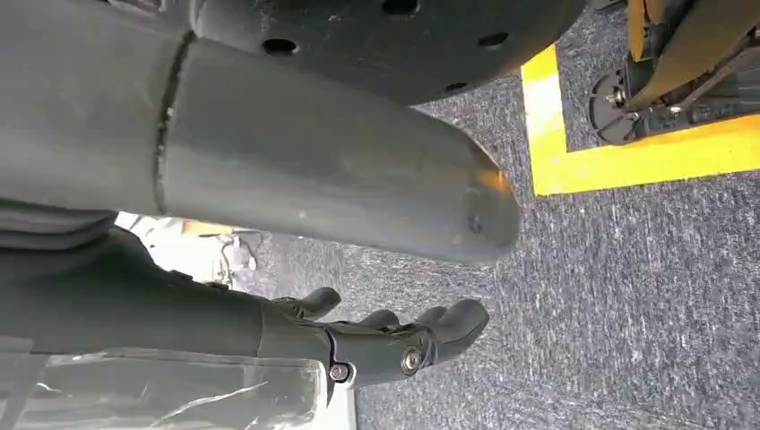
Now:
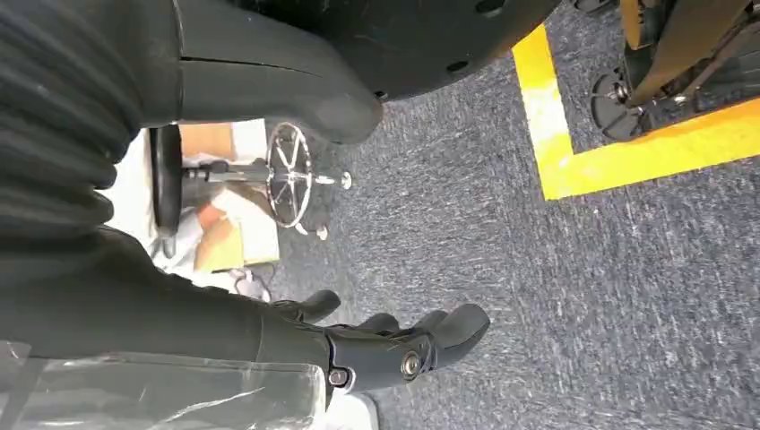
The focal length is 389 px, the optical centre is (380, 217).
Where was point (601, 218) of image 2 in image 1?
[587, 217]
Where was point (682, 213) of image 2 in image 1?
[664, 221]
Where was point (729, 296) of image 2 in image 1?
[696, 303]
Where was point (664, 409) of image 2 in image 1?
[624, 402]
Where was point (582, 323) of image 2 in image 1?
[557, 317]
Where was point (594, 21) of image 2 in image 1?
[602, 19]
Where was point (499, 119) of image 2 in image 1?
[498, 109]
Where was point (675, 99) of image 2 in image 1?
[671, 109]
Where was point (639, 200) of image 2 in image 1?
[625, 204]
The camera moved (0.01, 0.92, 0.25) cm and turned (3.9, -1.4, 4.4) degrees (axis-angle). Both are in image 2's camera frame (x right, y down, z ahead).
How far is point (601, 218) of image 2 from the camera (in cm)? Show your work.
In image 1: (587, 217)
Lens distortion: small
With the camera's turn undone = (587, 217) rotated by (-3.9, 1.4, -4.4) degrees = (600, 227)
Shift in y = 227 - 218 = 9 px, too small to triangulate
Depth by eye ≈ 35.1 cm
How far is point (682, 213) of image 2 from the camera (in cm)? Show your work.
In image 1: (664, 221)
Lens distortion: small
With the camera's turn undone = (664, 221) rotated by (-3.9, 1.4, -4.4) degrees = (680, 225)
Shift in y = 225 - 213 = 12 px
Pixels from centre = 225 - 217 = 8 px
Depth = (focal length × move down - pixels from centre × move ahead) / shift = (389 × 0.92 - 8 × 0.25) / 12 = (357.88 - 2) / 12 = 355.88 / 12 = 29.7 cm
